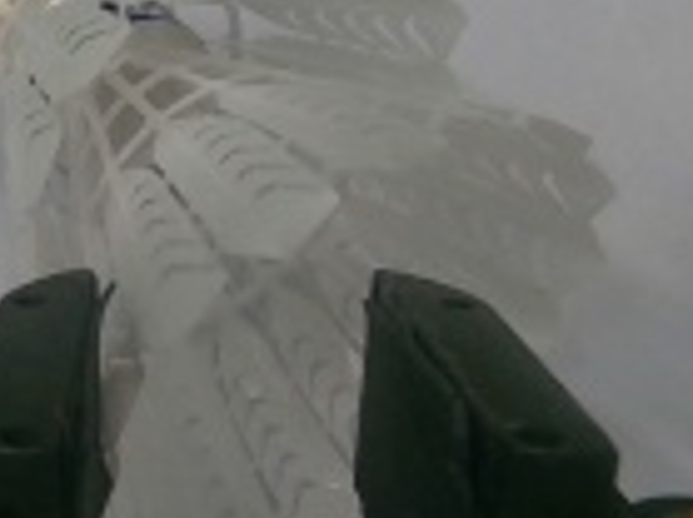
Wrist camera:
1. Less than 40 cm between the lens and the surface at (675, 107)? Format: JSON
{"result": true}
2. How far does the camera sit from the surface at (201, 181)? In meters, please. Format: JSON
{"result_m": 0.113}
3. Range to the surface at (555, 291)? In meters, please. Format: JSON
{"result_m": 0.150}
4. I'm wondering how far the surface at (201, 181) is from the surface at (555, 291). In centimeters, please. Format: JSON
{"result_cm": 5.7}
